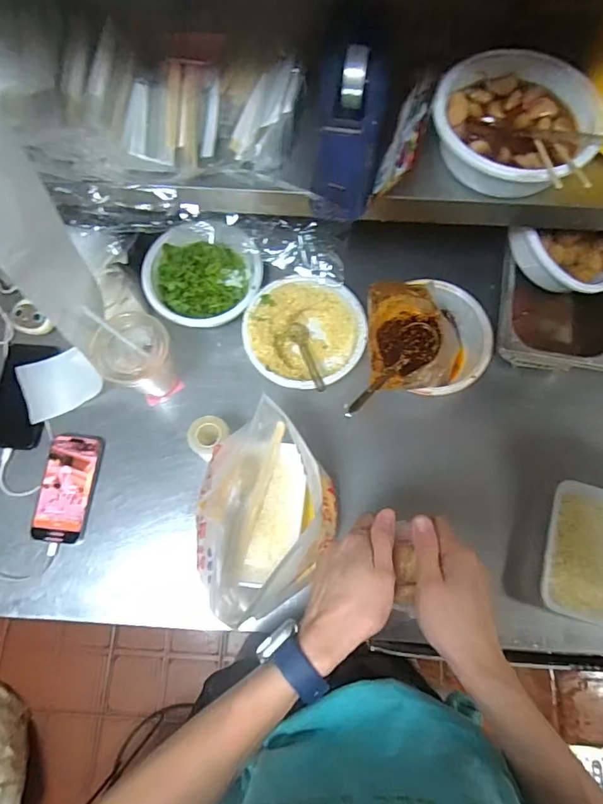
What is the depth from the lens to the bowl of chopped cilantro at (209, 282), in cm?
73.6
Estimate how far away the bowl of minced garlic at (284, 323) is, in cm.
71.0
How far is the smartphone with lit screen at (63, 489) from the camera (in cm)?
67.1
